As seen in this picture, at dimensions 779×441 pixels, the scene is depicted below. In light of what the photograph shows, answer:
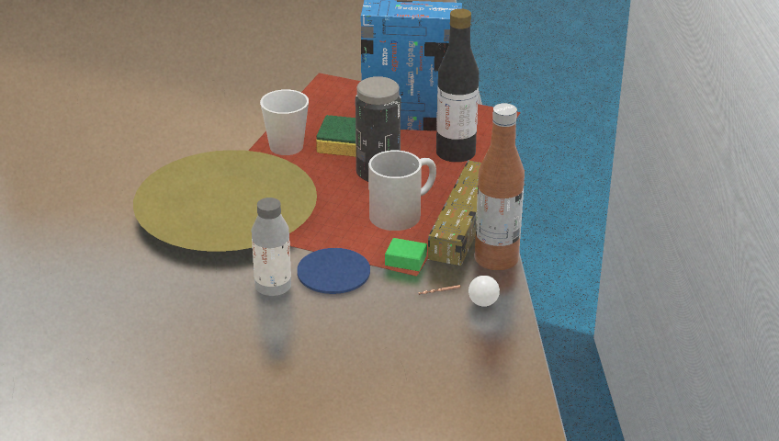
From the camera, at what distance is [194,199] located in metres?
2.024

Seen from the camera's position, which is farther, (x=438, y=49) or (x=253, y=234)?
(x=438, y=49)

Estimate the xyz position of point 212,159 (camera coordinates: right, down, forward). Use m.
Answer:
(-0.262, -0.091, 2.098)

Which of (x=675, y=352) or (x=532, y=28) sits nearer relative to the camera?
(x=675, y=352)

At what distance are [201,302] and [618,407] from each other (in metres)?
1.391

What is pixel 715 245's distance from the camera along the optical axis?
223.9 centimetres

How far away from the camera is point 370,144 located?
202.5 centimetres

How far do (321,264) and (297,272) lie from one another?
0.036 m

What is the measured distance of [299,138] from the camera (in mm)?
2120

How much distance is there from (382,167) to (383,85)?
0.389 ft

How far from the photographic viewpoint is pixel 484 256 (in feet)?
6.201

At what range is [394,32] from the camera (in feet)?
6.892

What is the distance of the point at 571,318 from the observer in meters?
3.275

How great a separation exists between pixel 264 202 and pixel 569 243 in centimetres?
182.8

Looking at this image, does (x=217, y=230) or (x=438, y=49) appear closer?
(x=217, y=230)

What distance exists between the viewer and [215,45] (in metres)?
2.427

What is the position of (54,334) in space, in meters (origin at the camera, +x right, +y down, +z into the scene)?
(-0.421, 0.144, 1.779)

